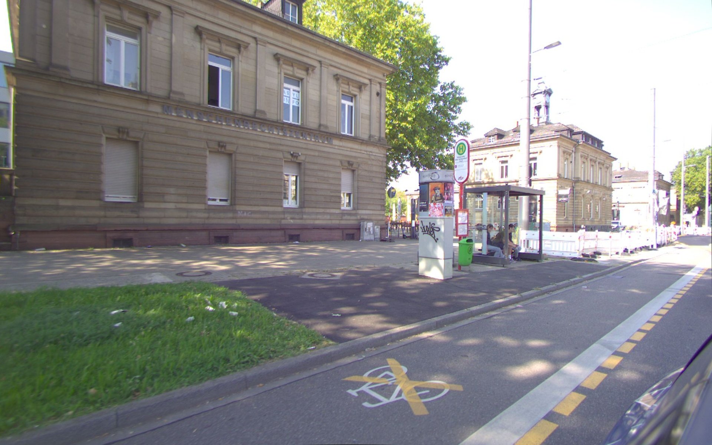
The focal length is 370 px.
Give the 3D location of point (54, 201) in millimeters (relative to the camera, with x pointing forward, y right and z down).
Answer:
(11544, -9299, -518)

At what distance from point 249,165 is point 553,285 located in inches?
480

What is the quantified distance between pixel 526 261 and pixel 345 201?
971 centimetres

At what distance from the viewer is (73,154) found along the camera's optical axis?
11842 mm

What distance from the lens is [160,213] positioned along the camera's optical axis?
44.5 ft

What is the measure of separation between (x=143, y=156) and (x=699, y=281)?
1730 centimetres

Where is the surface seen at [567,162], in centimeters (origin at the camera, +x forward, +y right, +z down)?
(4104, 2411, -593)

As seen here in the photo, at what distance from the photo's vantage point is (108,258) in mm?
10033

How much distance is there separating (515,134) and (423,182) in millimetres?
37762

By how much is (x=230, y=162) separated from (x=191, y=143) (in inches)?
70.4

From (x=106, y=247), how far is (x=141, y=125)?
425 cm

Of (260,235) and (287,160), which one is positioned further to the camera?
(287,160)

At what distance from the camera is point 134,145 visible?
13.2m

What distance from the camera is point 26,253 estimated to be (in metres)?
10.3

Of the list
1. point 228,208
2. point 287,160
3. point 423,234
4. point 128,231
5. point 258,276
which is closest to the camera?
point 258,276

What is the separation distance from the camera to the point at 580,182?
140 ft

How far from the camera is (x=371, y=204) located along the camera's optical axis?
67.3ft

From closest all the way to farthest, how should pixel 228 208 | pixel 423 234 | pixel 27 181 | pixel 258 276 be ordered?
pixel 258 276 → pixel 423 234 → pixel 27 181 → pixel 228 208

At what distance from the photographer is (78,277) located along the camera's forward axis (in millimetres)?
7442

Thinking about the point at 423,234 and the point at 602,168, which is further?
the point at 602,168

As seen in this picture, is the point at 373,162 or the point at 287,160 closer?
the point at 287,160

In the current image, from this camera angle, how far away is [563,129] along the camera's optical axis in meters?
42.6

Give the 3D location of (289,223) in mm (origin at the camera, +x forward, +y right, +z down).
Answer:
(17128, -2859, 216)
